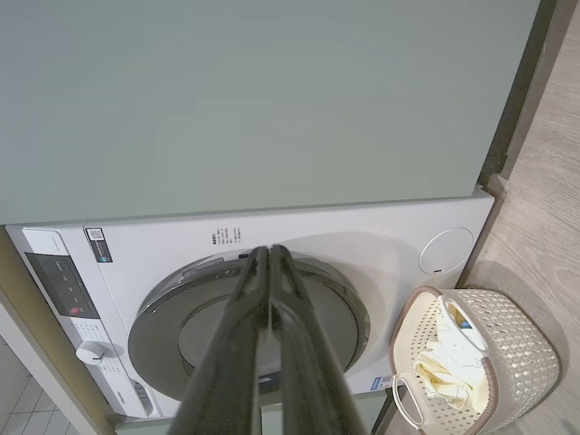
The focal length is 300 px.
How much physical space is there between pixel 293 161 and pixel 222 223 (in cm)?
14.6

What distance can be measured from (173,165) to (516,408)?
0.619 meters

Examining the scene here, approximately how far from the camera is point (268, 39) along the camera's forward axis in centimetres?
34.7

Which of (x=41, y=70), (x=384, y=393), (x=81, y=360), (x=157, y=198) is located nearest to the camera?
(x=41, y=70)

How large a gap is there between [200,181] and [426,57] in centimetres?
34.8

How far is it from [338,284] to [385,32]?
381mm

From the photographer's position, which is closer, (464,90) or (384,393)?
(464,90)

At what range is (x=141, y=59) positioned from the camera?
32.8 centimetres

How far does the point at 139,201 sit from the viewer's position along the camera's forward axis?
0.412 metres

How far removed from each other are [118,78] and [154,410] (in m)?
0.774

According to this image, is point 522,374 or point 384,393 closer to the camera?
point 522,374

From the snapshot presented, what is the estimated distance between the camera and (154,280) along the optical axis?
1.606 ft

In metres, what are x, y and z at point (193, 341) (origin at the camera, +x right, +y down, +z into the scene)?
(-0.192, 0.248, 0.574)

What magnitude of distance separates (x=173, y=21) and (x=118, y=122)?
0.137 m

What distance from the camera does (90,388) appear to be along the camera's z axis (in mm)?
639

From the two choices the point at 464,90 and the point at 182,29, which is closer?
the point at 182,29

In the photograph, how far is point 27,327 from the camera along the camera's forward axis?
47.6 centimetres

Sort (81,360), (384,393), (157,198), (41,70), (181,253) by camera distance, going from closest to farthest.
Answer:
(41,70) → (157,198) → (181,253) → (81,360) → (384,393)

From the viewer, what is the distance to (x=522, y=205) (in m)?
0.521

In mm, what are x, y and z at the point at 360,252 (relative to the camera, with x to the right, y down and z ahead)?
(127, 65, 543)

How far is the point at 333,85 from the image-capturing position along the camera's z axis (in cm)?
38.7

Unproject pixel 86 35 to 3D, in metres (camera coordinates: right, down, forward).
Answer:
(-0.225, -0.202, 0.305)

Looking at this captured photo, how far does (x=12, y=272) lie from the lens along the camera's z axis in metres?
0.447
